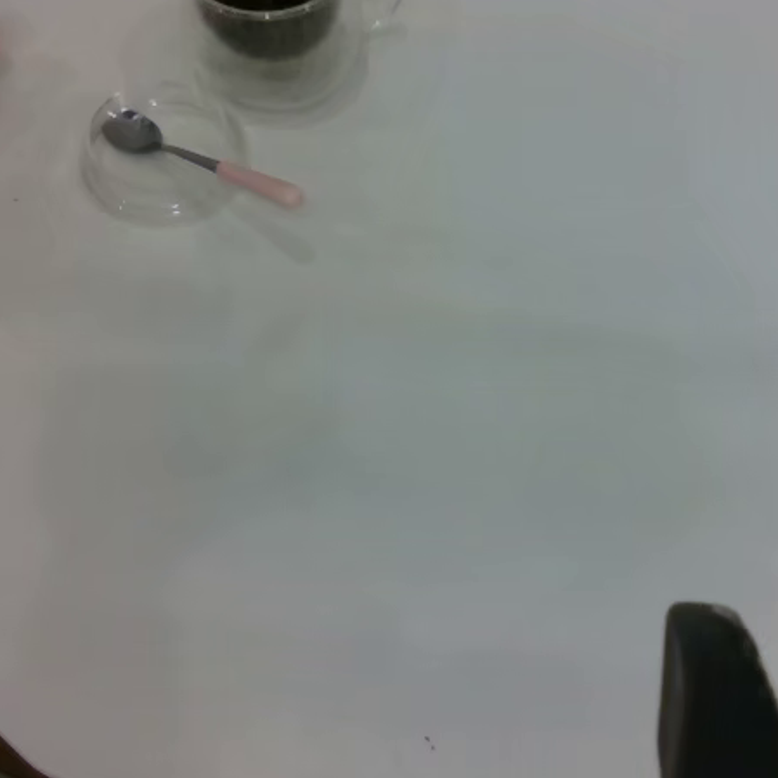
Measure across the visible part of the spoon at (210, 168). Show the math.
Real span ≈ 11.3 cm
Opposite edges: (108, 121), (294, 207)
Apparent span = √((294 - 108)² + (207 - 121)²) = 205 px
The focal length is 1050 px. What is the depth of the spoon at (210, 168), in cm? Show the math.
Depth = focal length · real span / apparent span = 1050 · 11.3 / 205 = 57.9 cm
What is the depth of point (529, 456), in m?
0.506
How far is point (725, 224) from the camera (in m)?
0.578
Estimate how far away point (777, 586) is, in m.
0.482
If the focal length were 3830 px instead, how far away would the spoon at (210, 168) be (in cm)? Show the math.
Depth = focal length · real span / apparent span = 3830 · 11.3 / 205 = 211.1 cm
